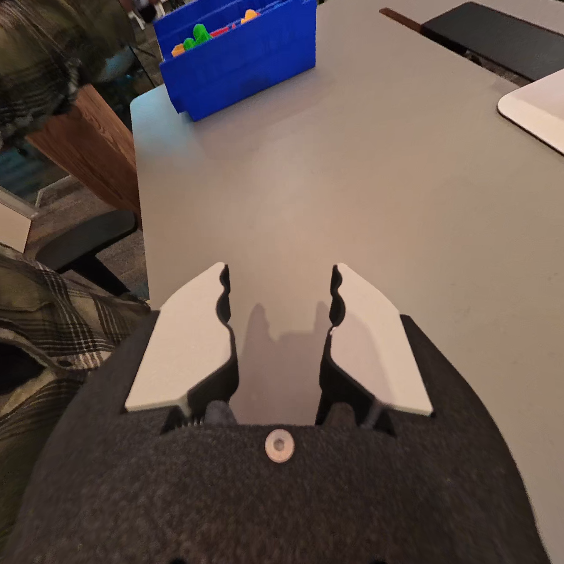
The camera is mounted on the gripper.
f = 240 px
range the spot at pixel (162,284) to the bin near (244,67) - 16.2 in.
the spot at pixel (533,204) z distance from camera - 10.0 in.
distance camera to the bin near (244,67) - 16.7 in.
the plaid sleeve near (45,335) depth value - 10.0 in.
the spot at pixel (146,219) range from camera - 15.4 in.
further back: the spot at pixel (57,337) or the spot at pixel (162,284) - The spot at pixel (162,284).
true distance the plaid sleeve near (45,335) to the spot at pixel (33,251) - 83.3 in.
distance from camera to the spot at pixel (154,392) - 2.5 in.
